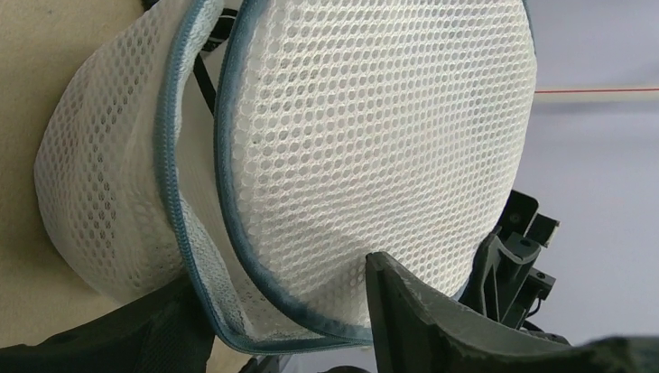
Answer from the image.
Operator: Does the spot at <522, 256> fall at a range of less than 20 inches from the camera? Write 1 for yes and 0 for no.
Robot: 1
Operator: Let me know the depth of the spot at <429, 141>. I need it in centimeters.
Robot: 14.8 centimeters
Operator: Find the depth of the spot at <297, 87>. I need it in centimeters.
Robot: 10.7 centimeters
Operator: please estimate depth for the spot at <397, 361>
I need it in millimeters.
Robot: 110 millimeters
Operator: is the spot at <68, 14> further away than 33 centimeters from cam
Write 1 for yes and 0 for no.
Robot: 0
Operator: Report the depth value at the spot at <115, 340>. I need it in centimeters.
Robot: 6.9 centimeters
